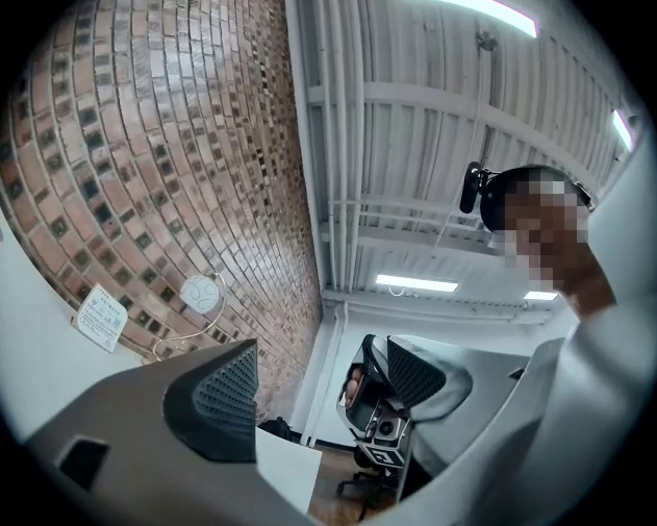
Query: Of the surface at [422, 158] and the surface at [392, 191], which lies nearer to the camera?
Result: surface at [422, 158]
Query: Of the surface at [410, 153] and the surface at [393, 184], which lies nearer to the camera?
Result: surface at [410, 153]
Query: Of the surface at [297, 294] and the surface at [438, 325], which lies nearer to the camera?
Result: surface at [297, 294]
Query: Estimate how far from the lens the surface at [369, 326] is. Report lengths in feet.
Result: 9.8
